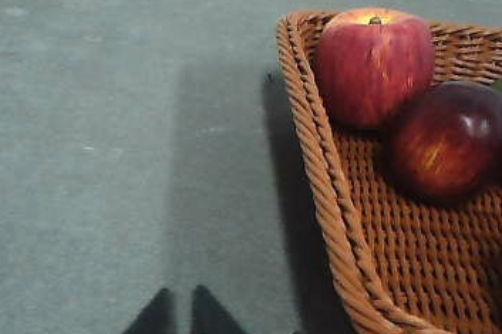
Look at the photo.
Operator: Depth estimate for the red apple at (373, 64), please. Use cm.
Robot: 36.1 centimeters
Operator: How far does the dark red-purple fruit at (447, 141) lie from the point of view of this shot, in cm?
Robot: 31.8 centimeters
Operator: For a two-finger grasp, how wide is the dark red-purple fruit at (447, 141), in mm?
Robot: 67 millimeters
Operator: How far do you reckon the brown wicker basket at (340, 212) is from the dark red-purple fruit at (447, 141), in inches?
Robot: 4.0 inches
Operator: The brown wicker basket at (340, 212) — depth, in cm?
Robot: 24.8 centimeters
